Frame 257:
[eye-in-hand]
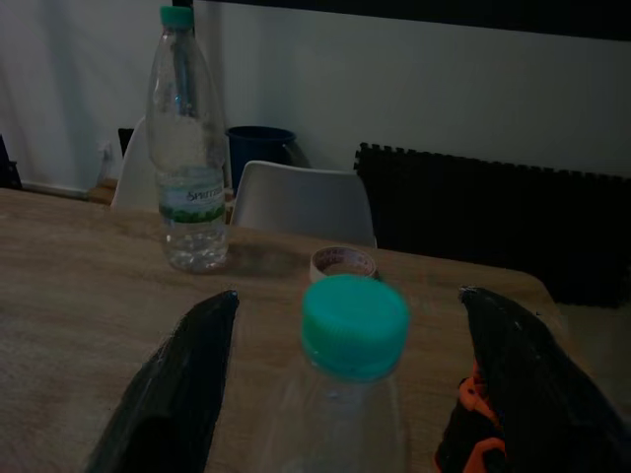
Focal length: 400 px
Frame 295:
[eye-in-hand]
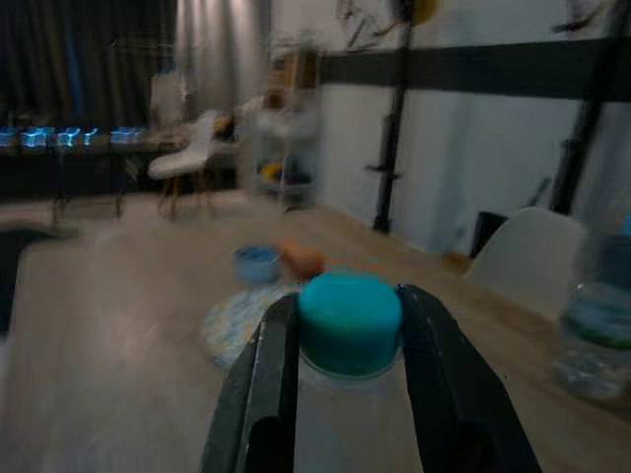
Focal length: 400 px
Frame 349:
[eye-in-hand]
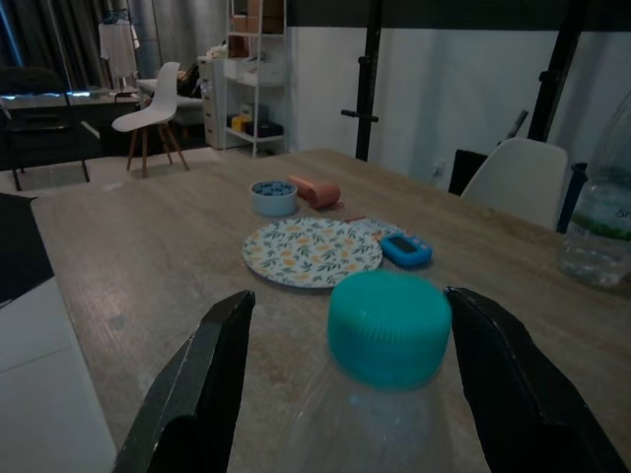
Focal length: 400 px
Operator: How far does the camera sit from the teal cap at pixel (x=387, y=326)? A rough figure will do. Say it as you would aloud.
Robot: Nine centimetres
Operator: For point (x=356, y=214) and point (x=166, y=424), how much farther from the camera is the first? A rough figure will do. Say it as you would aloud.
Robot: Sixty-two centimetres
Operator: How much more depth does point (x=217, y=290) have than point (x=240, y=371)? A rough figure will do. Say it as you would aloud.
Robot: Thirty-seven centimetres
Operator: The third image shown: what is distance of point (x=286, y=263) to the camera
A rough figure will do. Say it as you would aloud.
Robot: Fifty-two centimetres
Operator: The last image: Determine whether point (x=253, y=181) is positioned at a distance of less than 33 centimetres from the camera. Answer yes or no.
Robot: No
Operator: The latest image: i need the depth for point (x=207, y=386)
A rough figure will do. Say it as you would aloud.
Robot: Seven centimetres
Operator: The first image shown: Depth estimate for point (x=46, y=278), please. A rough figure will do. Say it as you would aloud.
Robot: Forty-five centimetres
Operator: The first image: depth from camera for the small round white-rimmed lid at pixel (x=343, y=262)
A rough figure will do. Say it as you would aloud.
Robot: Fifty-four centimetres
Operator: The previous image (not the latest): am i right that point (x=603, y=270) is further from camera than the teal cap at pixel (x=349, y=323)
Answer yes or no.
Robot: Yes
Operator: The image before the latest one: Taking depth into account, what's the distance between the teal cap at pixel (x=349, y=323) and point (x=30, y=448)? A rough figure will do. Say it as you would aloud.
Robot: Thirty-eight centimetres
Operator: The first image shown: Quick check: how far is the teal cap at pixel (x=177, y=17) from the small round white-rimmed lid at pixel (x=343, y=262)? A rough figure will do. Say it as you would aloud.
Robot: Thirty-four centimetres
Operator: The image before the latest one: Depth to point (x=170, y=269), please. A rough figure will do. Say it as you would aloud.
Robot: Sixty-six centimetres
